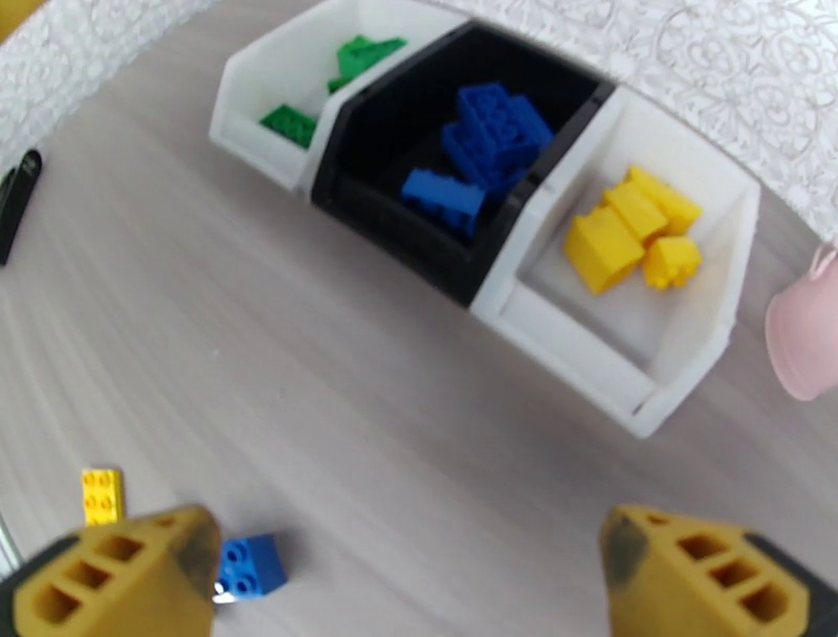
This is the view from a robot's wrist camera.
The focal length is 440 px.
If the robot must leave behind whichever item appears nearer the bottom of the photo, which of the small green lego near (286, 121) or the blue brick near (251, 571) does it take? Answer: the small green lego
If a torch held at the camera lights two identical objects, which ends up lit more strongly, the small green lego near (286, 121) or the blue brick near (251, 571)? Answer: the blue brick
If the image were mistakenly rotated 180 degrees, which side of centre would the small green lego near (286, 121) land on, left or right? Answer: right
Pushing it away from the image centre, which direction does the blue brick near (251, 571) go: right or left? Answer: left
